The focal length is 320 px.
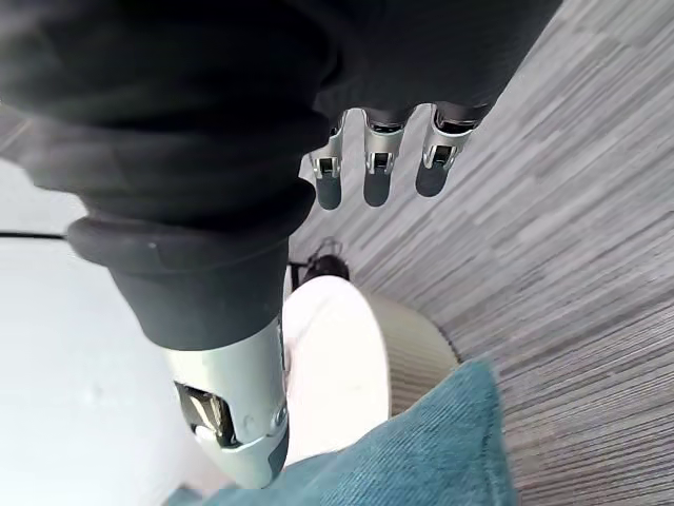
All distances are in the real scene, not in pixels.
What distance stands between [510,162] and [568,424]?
552 millimetres

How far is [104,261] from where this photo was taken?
5.6 cm

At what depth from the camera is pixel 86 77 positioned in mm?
37

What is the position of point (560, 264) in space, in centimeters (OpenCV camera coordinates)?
(44.0, -0.3, 60.1)

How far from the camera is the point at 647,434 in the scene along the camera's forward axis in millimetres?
442

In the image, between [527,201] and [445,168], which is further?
[527,201]

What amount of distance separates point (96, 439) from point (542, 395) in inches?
39.17

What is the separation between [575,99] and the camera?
0.670 meters

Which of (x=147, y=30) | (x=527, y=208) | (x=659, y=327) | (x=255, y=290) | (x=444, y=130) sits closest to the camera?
(x=147, y=30)

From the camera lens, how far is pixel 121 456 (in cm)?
77.7

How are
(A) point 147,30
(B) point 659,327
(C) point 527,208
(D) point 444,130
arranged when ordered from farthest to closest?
(C) point 527,208 → (B) point 659,327 → (D) point 444,130 → (A) point 147,30

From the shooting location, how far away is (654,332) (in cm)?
47.0

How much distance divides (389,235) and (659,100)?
2.105 ft

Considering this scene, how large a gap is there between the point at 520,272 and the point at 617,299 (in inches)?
6.44

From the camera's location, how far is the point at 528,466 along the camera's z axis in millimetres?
548

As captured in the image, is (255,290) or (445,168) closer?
(255,290)

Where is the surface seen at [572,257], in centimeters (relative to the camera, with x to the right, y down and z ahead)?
(45.2, -1.4, 58.8)

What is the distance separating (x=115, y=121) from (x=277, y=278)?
0.043 m

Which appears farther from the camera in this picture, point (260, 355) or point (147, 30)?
point (260, 355)

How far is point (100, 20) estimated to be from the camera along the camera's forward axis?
35 mm

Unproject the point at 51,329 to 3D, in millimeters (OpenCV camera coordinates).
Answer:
(-780, 180, 887)

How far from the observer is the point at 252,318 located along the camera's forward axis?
0.072 meters

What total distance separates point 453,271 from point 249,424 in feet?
2.533
